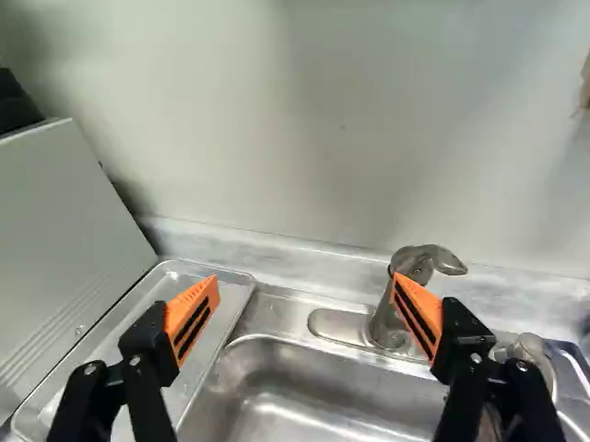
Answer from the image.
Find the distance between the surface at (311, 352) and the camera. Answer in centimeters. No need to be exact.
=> 37 cm
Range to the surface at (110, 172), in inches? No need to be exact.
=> 17 in
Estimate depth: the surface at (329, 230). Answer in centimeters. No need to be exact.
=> 40 cm
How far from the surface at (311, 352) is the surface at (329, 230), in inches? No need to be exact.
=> 8 in
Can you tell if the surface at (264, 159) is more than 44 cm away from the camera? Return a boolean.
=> false
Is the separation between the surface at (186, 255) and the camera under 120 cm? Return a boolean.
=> true
